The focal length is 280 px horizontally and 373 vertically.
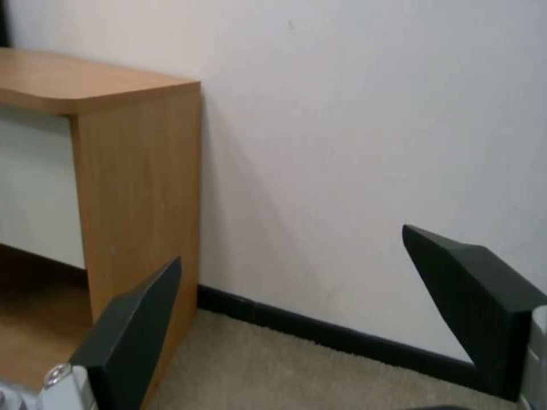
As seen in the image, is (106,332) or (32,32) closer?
(106,332)

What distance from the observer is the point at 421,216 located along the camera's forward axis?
56.9 centimetres

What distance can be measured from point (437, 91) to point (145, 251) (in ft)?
1.835

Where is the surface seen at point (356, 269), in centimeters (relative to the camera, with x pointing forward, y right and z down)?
(63.0, 18.9, 10.7)

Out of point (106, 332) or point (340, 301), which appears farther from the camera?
point (340, 301)

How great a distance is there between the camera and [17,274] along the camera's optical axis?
2.056ft

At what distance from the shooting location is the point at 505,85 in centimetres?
48.0

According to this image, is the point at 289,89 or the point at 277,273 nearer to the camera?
the point at 289,89

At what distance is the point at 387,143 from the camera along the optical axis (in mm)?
544

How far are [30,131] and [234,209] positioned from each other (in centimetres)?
39.5

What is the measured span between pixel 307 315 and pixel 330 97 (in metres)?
0.395

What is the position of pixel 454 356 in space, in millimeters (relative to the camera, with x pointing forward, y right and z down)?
(641, 424, 264)

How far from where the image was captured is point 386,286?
62.8 centimetres

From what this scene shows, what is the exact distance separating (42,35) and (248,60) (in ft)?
1.593

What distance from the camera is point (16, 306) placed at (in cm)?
56.8

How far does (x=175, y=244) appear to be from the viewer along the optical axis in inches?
22.22

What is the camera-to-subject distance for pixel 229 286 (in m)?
0.712

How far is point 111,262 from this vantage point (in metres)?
0.381

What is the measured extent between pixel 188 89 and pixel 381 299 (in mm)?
541

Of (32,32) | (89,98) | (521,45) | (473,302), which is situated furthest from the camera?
(32,32)

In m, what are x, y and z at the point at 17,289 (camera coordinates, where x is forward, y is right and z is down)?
(0.602, -0.562, 0.137)

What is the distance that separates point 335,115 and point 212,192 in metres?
0.306

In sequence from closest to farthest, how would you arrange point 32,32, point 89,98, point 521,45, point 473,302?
point 473,302 < point 89,98 < point 521,45 < point 32,32
